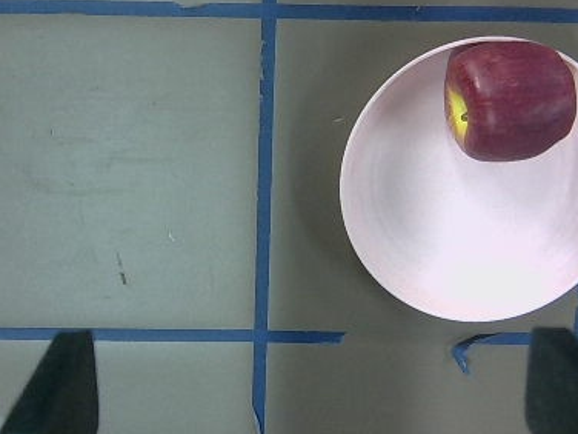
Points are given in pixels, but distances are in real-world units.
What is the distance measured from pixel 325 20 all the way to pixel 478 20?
0.342ft

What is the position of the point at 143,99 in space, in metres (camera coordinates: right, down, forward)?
(-0.100, -0.081, 0.488)

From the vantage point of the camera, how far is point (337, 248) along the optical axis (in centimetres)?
52.5

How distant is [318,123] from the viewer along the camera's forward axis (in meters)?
0.50

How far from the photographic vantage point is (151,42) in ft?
1.57

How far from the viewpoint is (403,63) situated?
49.1 cm

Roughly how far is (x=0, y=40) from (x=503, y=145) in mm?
334

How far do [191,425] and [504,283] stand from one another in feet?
0.84

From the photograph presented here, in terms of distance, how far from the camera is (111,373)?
1.778 feet

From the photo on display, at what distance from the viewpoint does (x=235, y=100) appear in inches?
19.37

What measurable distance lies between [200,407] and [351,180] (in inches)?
8.29

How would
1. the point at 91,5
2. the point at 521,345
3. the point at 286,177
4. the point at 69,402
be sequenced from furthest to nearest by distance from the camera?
the point at 521,345 → the point at 286,177 → the point at 91,5 → the point at 69,402

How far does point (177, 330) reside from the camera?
0.54 metres

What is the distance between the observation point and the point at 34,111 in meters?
0.49

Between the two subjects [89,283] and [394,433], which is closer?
[89,283]

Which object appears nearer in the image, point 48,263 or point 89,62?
point 89,62

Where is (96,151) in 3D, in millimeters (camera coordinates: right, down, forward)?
(-135, -46, 496)

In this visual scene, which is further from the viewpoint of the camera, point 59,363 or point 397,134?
point 397,134

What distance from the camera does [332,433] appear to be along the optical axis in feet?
1.85

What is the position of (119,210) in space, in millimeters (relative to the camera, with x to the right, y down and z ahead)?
(-121, -5, 508)

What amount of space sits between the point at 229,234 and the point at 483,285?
185mm

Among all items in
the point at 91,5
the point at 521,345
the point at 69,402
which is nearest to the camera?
the point at 69,402

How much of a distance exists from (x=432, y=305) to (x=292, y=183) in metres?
0.13
